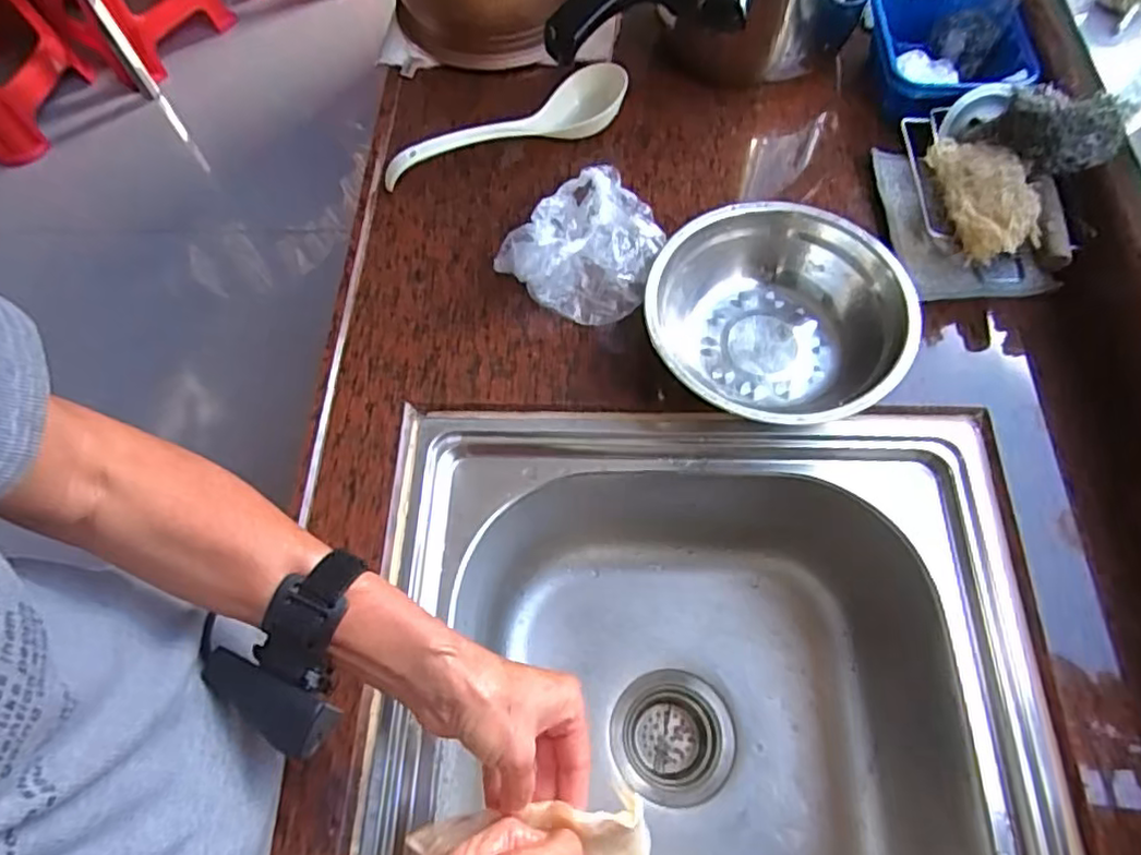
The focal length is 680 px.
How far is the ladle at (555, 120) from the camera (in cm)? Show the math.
Edges: (388, 192), (628, 80)
Real size ≈ 24.1 cm
Size in pixels = sqrt((628 - 388)^2 + (192 - 80)^2) = 265 px
Distance from the camera = focal length * real size / size in pixels = 680 * 24.1 / 265 = 61.8 cm
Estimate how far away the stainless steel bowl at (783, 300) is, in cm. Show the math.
Edges: (643, 310), (921, 310)
Real size ≈ 20.5 cm
Size in pixels = 921 - 643 = 278 px
Distance from the camera = focal length * real size / size in pixels = 680 * 20.5 / 278 = 50.1 cm
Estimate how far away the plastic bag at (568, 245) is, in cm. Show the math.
Edges: (538, 304), (642, 200)
Real size ≈ 11.8 cm
Size in pixels = sqrt((642 - 538)^2 + (304 - 200)^2) = 147 px
Distance from the camera = focal length * real size / size in pixels = 680 * 11.8 / 147 = 54.6 cm
